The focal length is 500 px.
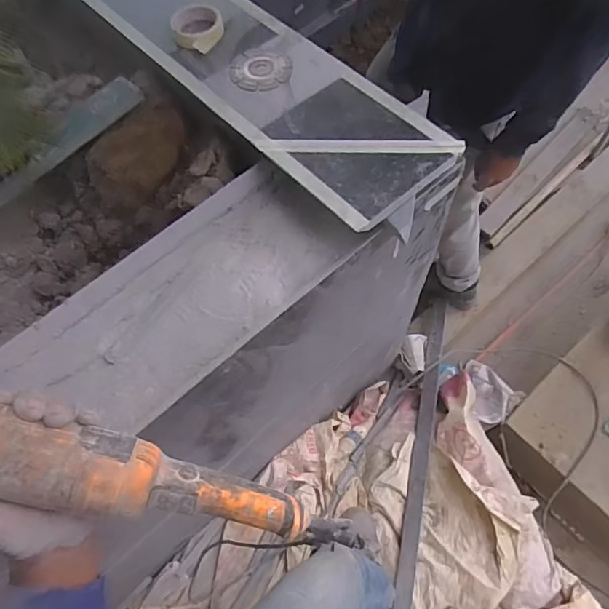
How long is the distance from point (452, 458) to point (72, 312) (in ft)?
3.399

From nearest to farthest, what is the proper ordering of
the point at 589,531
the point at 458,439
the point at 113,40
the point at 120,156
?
the point at 120,156, the point at 113,40, the point at 458,439, the point at 589,531

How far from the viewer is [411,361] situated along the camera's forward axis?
5.036 feet

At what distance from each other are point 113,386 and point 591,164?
6.186 ft

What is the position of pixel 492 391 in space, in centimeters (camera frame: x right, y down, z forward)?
(62.7, 29.2, 165.7)

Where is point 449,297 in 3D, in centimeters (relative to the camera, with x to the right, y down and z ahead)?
(46.7, -2.2, 161.4)

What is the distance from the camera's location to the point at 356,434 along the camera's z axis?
1.449 m

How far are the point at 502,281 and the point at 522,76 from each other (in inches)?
38.12

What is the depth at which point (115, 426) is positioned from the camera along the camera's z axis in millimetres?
659

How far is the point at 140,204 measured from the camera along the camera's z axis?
2.841 feet

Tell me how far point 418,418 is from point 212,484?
1131 millimetres

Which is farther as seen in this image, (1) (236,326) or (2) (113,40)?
(2) (113,40)

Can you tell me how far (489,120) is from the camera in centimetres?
98.2

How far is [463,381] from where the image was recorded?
1.428 metres

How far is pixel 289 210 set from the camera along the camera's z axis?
77.7 cm

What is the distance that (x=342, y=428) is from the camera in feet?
4.724

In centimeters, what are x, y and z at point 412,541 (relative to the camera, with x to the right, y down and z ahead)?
(27.6, 60.8, 125.9)

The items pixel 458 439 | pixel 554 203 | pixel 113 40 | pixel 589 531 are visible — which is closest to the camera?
pixel 113 40

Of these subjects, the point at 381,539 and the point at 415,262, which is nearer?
the point at 415,262

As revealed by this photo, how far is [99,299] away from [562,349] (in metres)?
1.656

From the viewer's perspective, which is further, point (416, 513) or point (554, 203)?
point (554, 203)

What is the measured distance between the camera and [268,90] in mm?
814

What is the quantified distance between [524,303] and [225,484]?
1.664 m
